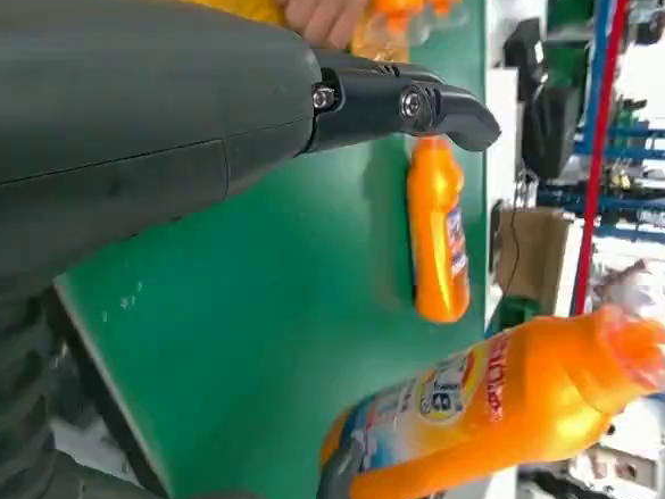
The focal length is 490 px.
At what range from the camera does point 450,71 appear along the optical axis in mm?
693

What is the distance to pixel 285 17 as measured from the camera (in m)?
0.381

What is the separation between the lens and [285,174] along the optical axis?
430mm

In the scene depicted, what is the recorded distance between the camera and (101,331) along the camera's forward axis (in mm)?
299
